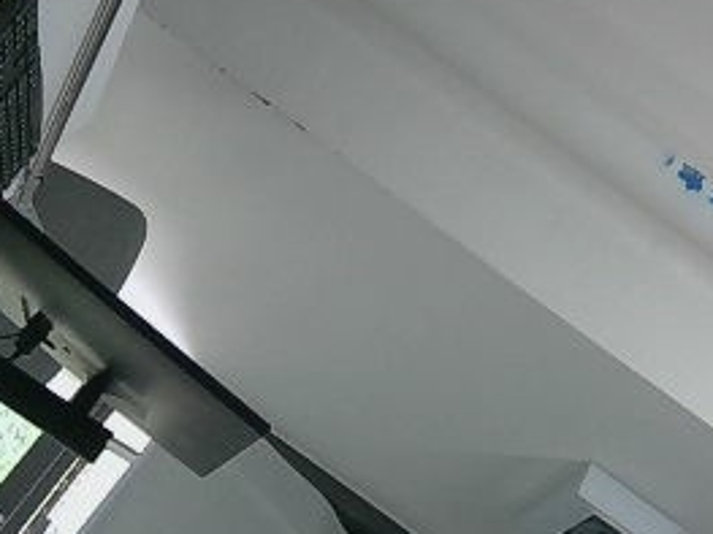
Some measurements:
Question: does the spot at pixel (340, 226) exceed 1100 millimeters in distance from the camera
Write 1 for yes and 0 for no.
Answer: 1

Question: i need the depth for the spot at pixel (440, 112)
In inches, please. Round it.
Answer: Roughly 104 inches

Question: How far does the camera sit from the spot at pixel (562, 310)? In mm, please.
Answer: Roughly 2492 millimeters

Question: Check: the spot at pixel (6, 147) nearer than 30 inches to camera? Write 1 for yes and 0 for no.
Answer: 0

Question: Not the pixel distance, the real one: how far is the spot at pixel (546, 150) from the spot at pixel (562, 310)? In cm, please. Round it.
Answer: Roughly 37 centimeters

